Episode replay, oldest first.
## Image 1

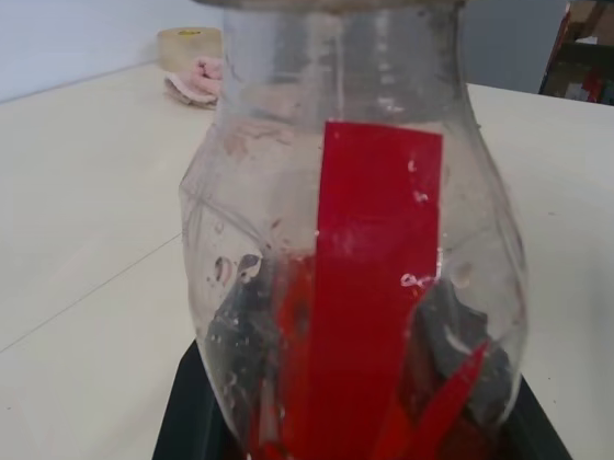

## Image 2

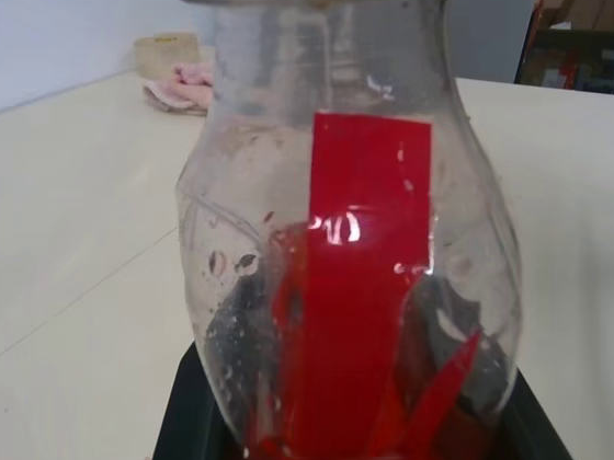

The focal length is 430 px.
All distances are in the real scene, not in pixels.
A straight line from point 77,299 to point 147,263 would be 5.2 centimetres long.
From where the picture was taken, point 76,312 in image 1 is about 26.3 centimetres away.
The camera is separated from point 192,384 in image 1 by 6.4 centimetres.
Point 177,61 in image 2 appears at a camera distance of 63.9 centimetres.
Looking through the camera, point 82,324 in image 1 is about 25.5 centimetres away.
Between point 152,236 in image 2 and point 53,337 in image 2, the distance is 10.7 centimetres.
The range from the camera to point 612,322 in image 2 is 26.2 centimetres.
